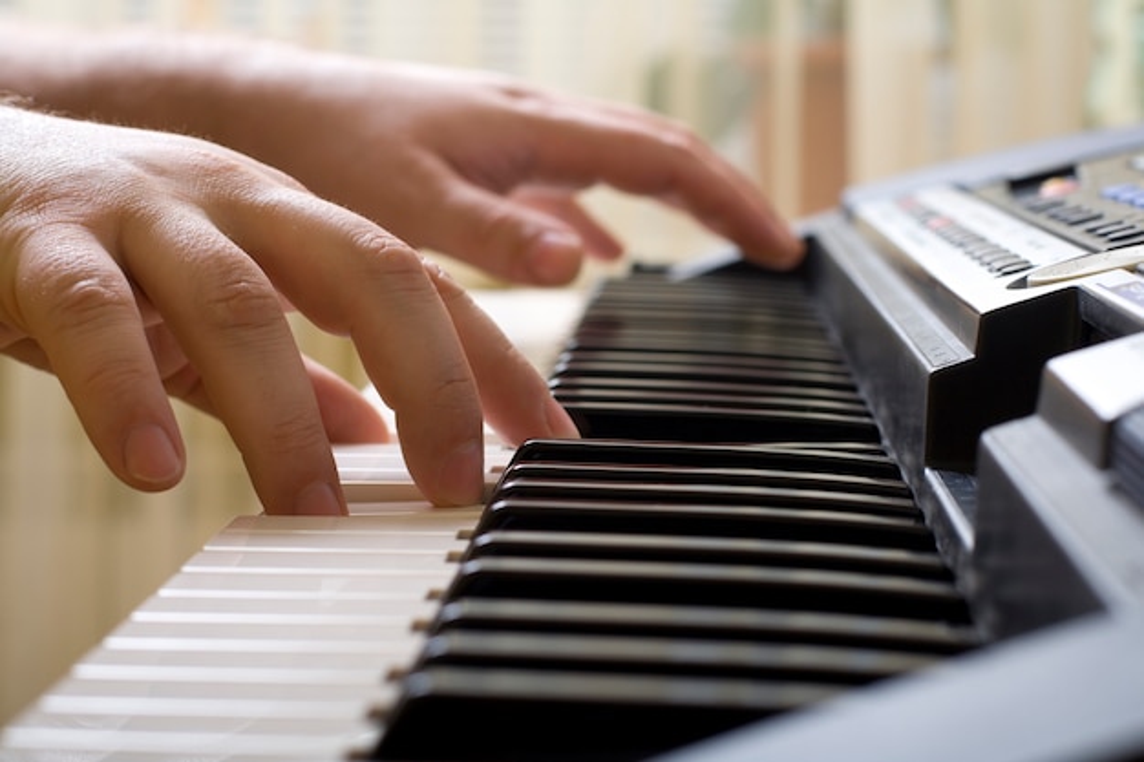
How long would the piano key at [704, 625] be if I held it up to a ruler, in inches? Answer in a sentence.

The longest measurement of the piano key at [704, 625] is around 3.3 in.

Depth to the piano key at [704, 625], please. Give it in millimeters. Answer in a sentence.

From where the picture was taken, the piano key at [704, 625] is about 325 mm away.

